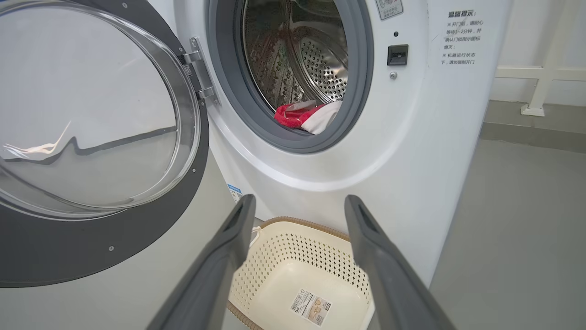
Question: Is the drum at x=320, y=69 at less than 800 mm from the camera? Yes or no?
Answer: Yes

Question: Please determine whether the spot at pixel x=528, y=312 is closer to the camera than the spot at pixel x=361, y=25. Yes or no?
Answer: No

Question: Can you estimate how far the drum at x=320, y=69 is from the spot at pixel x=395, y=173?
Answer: A string stretched from the spot at pixel x=395, y=173 to the drum at x=320, y=69 would measure 437 mm.

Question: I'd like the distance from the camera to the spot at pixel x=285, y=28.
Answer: The distance between the lens and the spot at pixel x=285, y=28 is 599 mm.

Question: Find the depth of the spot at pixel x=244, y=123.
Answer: The depth of the spot at pixel x=244, y=123 is 504 mm.

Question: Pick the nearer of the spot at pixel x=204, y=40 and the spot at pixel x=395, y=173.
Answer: For the spot at pixel x=204, y=40 versus the spot at pixel x=395, y=173, closer to the camera is the spot at pixel x=395, y=173.

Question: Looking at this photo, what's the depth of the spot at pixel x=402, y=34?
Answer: Relative to the camera, the spot at pixel x=402, y=34 sits at a depth of 237 mm.

